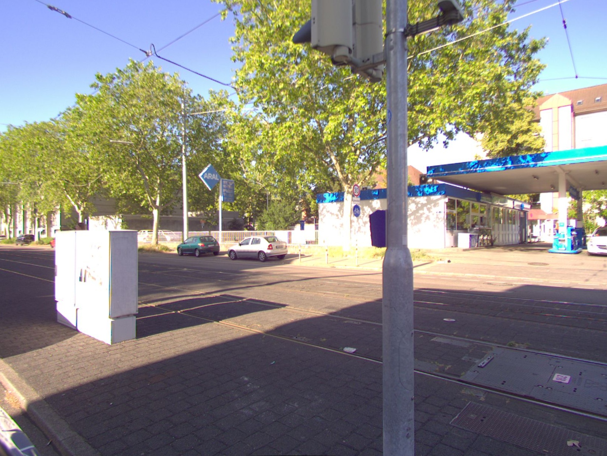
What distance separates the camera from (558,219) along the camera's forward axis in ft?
144

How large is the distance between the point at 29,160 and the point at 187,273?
35.9m

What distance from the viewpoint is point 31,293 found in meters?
8.78

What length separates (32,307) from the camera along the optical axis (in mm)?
7076

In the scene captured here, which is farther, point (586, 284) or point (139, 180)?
point (139, 180)

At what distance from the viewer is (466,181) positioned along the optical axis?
25.3 m

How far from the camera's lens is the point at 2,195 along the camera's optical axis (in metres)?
58.3

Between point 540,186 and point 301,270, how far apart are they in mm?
22409

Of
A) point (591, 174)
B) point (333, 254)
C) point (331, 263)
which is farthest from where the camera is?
point (591, 174)

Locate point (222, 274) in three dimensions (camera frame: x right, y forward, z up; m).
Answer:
(-2.77, 12.90, -1.54)

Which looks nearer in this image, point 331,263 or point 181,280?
point 181,280

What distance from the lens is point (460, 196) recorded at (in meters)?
24.9

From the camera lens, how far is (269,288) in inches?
365

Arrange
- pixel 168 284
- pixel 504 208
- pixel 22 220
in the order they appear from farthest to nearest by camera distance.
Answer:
pixel 22 220 > pixel 504 208 > pixel 168 284

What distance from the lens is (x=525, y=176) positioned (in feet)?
77.0

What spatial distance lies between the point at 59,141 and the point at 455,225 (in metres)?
45.6

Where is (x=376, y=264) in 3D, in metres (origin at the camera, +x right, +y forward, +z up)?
(3.45, 18.10, -1.69)

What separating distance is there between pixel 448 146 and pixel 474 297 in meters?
14.6

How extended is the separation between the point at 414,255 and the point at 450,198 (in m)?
6.70

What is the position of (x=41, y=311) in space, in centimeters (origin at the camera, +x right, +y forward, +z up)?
(-471, 671, -146)

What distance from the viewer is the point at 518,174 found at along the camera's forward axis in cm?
2292

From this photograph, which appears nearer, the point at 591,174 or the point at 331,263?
the point at 331,263

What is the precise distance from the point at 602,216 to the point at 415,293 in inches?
1727
